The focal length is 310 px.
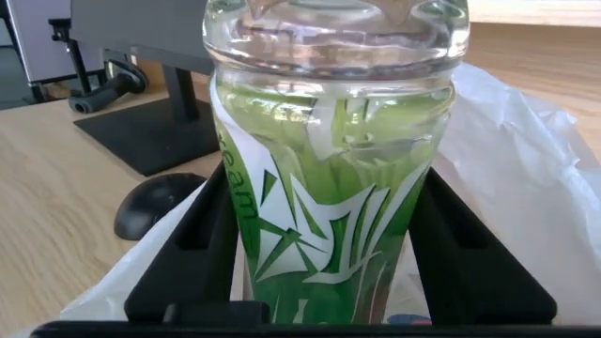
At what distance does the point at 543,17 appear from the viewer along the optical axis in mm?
256

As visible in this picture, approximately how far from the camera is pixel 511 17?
269mm

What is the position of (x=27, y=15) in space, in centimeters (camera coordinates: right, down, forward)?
(-68.0, -38.6, 75.7)

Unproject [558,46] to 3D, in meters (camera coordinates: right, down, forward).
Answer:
(0.248, -0.119, 0.293)

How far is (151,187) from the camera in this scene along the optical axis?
0.236 meters

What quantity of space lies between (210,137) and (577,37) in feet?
1.248

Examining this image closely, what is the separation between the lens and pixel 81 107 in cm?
47.0

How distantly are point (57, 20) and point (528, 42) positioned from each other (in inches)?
41.25

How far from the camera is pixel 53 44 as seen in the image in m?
0.822

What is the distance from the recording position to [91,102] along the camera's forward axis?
46.8cm

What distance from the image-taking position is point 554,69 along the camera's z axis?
11.95 inches

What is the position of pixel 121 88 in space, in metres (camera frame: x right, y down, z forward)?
(-0.310, -0.141, 0.528)

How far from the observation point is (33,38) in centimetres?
78.4

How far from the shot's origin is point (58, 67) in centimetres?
85.2
